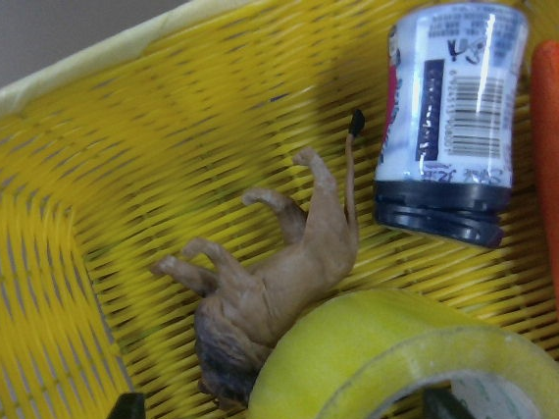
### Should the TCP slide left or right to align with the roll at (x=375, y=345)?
right

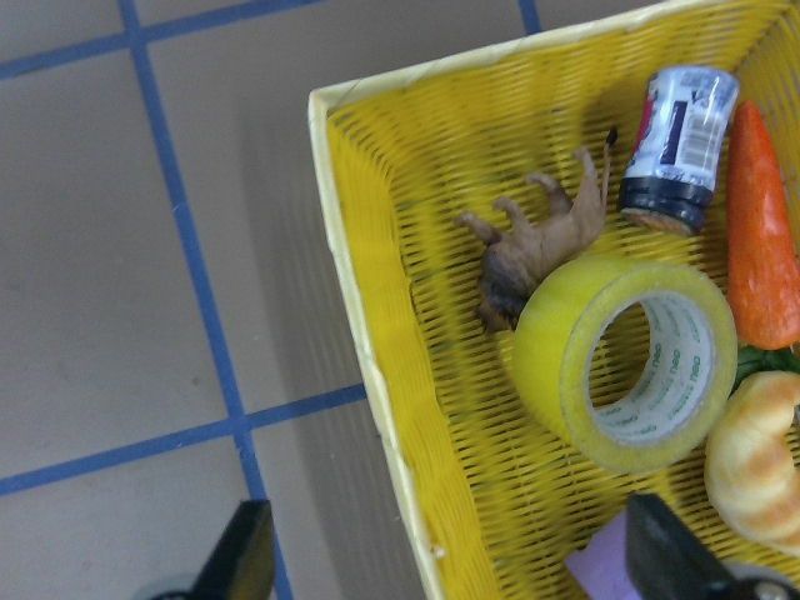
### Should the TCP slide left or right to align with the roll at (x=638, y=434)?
right

